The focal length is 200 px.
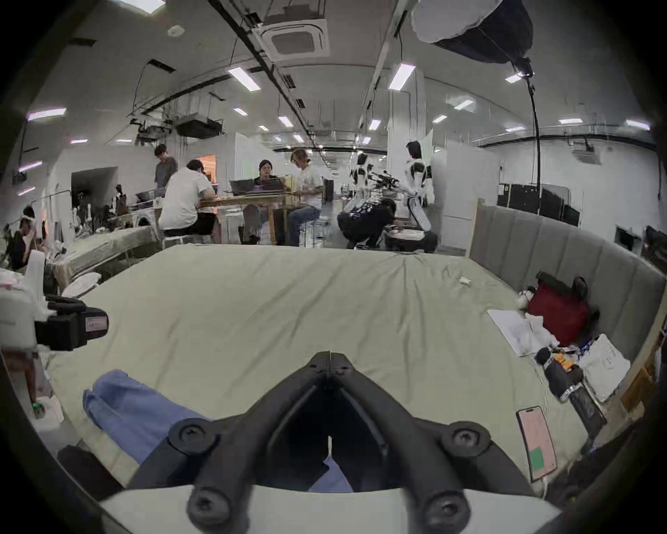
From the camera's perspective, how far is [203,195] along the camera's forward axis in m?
1.585

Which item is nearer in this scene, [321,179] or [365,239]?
[321,179]

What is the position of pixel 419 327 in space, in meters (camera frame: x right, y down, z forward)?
(0.227, 0.159, 0.473)

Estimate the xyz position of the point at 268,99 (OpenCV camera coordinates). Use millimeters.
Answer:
(-2233, -5772, 4939)

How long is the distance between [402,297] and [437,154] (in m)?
3.462

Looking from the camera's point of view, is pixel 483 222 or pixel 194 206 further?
pixel 194 206

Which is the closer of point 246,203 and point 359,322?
point 359,322

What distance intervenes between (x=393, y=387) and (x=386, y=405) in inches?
12.22

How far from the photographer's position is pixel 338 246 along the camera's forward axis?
292.5cm

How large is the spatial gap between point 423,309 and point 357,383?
1.777ft

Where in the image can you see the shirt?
[134,408]

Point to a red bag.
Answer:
[559,310]

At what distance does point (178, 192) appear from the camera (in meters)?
1.384

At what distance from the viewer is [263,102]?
504.2 cm

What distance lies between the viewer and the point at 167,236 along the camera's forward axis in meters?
1.441

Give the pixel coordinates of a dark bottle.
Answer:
(565, 383)

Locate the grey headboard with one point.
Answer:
[576,245]

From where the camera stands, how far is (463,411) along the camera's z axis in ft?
0.782

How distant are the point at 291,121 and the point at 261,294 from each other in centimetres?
773.1

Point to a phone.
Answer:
(536,441)

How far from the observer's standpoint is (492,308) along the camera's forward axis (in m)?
0.534

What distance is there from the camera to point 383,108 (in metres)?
5.299
